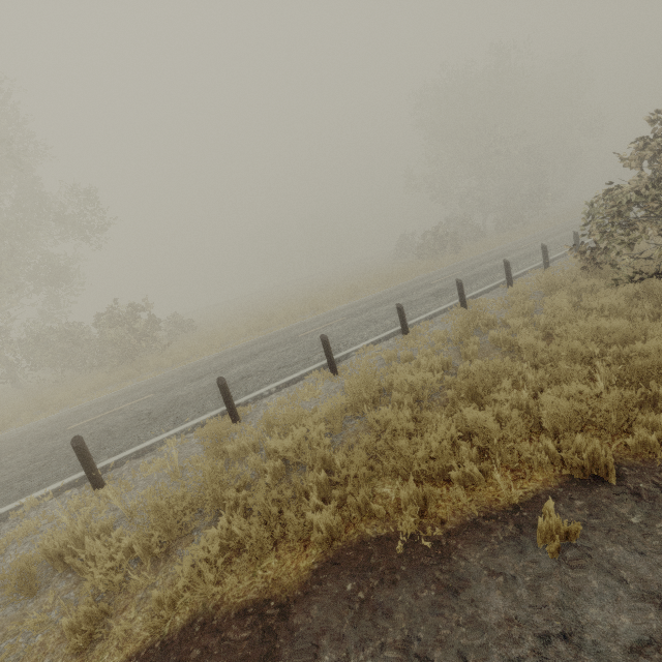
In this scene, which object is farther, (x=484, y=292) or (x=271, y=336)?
(x=271, y=336)

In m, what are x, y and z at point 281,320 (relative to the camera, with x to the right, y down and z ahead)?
(-2.84, -0.63, 19.12)

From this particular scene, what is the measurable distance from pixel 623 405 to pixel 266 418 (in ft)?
17.0

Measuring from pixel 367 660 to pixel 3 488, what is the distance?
793 cm

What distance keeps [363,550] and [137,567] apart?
2.73m

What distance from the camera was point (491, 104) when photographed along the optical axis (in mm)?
33562

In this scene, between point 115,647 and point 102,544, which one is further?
point 102,544

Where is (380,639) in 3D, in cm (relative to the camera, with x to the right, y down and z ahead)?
(40, 253, 271)

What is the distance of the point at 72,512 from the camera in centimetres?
540

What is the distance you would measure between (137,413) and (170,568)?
6017 millimetres

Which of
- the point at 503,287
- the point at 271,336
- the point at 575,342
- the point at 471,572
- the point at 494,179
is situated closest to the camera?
the point at 471,572

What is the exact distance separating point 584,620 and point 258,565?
3010mm

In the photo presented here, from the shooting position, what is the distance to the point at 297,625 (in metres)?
2.98

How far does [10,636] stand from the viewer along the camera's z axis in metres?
3.47

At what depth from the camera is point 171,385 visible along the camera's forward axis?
10703mm

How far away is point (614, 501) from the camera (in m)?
3.29

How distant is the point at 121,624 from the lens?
340 centimetres

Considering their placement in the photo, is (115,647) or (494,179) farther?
(494,179)

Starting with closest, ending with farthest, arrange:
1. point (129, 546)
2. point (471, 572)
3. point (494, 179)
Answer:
point (471, 572)
point (129, 546)
point (494, 179)

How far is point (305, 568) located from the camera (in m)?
3.49
